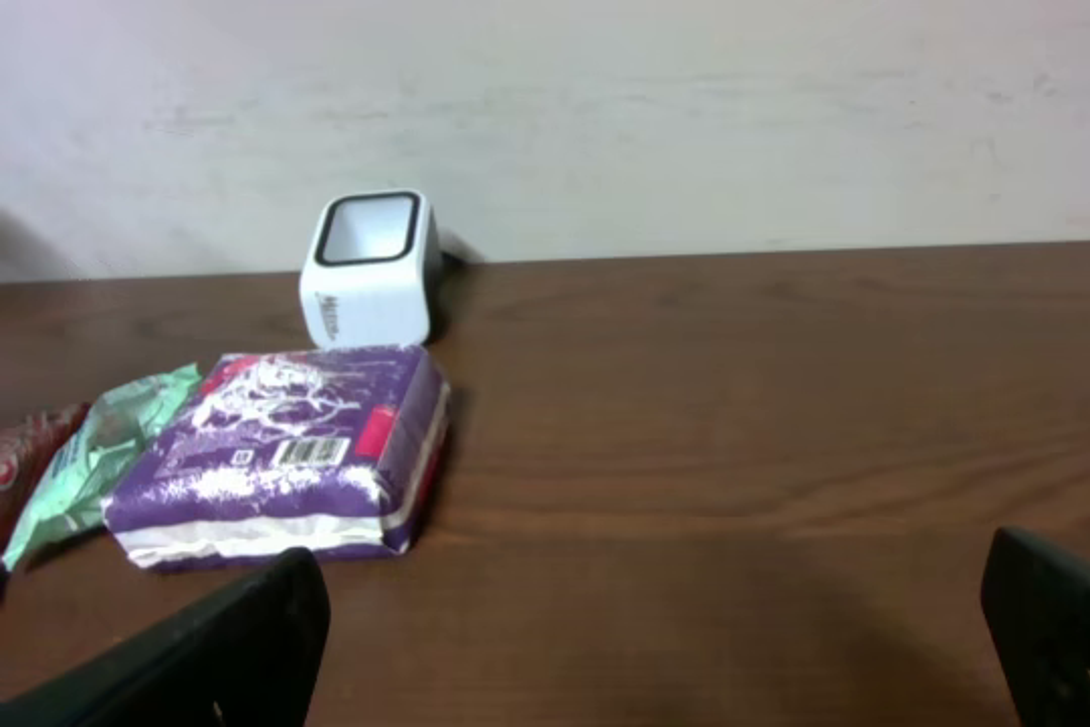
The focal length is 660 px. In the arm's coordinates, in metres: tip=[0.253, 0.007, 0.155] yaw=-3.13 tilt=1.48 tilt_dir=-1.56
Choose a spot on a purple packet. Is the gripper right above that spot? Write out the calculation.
Purple packet: pixel (289, 463)
Spot straight below the gripper: below the image
Error right in the image ≈ -0.166 m
Error up in the image ≈ 0.167 m
Image right, in the arm's axes = (cos(yaw), sin(yaw)) = (cos(-3.13), sin(-3.13)) = (-1.000, -0.012)
Image up, in the arm's axes = (-sin(yaw), cos(yaw)) = (0.012, -1.000)
Move = error right × image right + error up × image up = -0.166 × (-1.000, -0.012) + 0.167 × (0.012, -1.000) = (0.168, -0.165) m
New position = tip + move = (0.253, 0.007) + (0.168, -0.165) = (0.421, -0.158) m
Length of the move = √(0.168² + (-0.165)²) = 0.235 m
Lined up (within 0.02 m)? 0.235 ≥ 0.02, so no
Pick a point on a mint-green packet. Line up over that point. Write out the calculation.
Mint-green packet: pixel (136, 406)
Spot straight below the gripper: below the image
Error right in the image ≈ -0.296 m
Error up in the image ≈ 0.241 m
Image right, in the arm's axes = (cos(yaw), sin(yaw)) = (cos(-3.13), sin(-3.13)) = (-1.000, -0.012)
Image up, in the arm's axes = (-sin(yaw), cos(yaw)) = (0.012, -1.000)
Move = error right × image right + error up × image up = -0.296 × (-1.000, -0.012) + 0.241 × (0.012, -1.000) = (0.299, -0.237) m
New position = tip + move = (0.253, 0.007) + (0.299, -0.237) = (0.552, -0.230) m
Length of the move = √(0.299² + (-0.237)²) = 0.382 m
Already lined up (within 0.02 m)? 0.382 ≥ 0.02, so no
